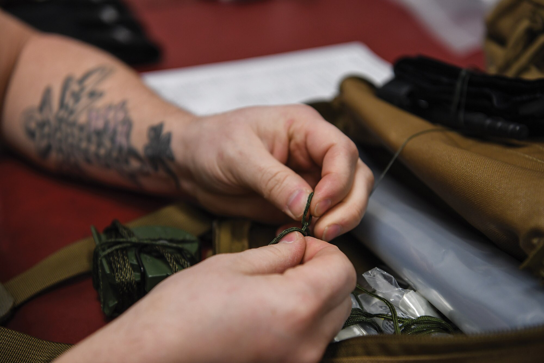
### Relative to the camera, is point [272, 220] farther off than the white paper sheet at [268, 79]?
No.

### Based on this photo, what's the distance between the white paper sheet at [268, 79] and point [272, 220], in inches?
About 10.4 in.

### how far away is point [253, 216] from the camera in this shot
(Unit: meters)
About 0.333 m.

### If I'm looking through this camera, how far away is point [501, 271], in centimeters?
About 26.7 cm.

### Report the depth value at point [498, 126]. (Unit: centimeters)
About 31.6 cm.

